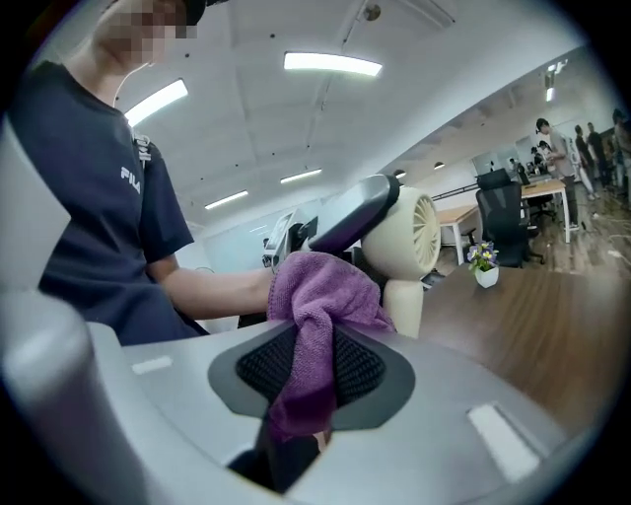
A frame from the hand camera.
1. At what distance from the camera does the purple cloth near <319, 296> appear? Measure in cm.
Maybe 10.2 centimetres.
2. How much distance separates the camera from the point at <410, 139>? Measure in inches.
I'd say 91.2 inches.
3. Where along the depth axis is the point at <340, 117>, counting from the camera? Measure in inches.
That's 120.6 inches.
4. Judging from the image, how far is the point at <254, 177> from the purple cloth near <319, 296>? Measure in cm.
~525.3 centimetres
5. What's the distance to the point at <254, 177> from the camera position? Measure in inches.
173.2 inches from the camera.
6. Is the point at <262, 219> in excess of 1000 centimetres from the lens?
No
